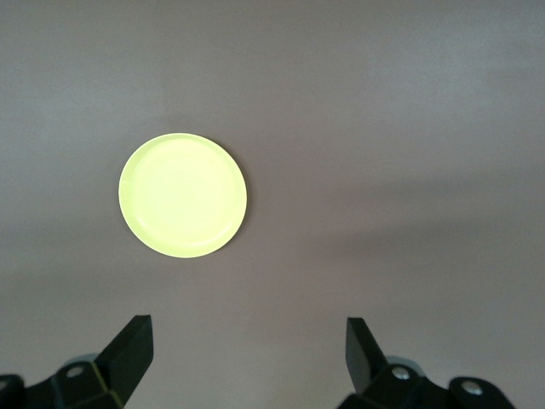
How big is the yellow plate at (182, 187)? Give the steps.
Real span: about 18.6 cm
Opposite edges: (119, 195), (246, 195)
Apparent span = 246 - 119 = 127 px
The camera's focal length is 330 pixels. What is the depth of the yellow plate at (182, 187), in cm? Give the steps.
Distance from the camera = focal length * real span / apparent span = 330 * 18.6 / 127 = 48.3 cm
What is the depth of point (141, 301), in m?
0.533
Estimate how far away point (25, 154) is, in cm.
47.8
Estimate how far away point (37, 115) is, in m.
0.467
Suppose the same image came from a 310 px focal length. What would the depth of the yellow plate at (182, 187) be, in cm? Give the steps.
Distance from the camera = focal length * real span / apparent span = 310 * 18.6 / 127 = 45.4 cm
